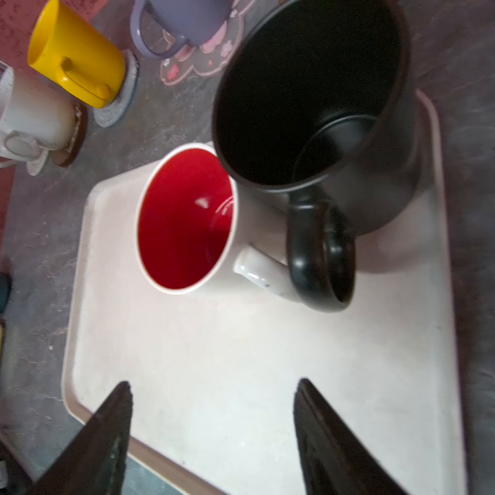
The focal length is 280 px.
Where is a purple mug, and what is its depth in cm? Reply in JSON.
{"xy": [191, 19], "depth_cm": 27.3}
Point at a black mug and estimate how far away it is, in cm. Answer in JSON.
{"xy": [314, 126], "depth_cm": 18.8}
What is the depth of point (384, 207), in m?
0.145
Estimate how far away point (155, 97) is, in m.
0.351
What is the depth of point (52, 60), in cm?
32.6
